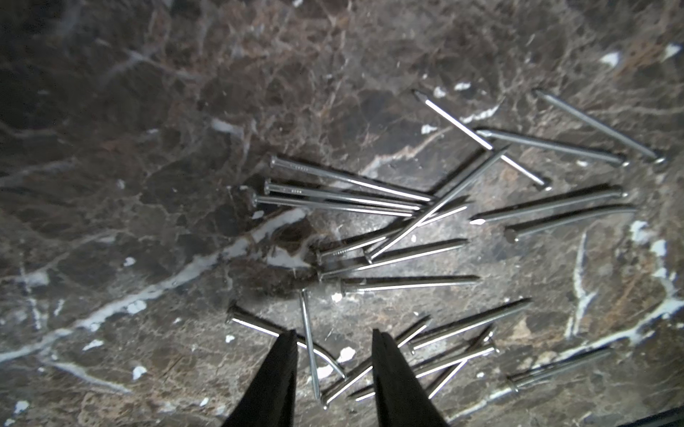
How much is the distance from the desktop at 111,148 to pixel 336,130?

8.0 cm.

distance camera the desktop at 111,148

8.4 cm.

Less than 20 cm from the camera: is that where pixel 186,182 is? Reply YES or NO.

YES.

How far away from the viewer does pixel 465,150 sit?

10.1 cm.

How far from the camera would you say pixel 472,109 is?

9.7 cm.

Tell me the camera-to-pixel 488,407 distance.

16.1 cm.

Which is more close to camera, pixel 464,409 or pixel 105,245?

Pixel 105,245.

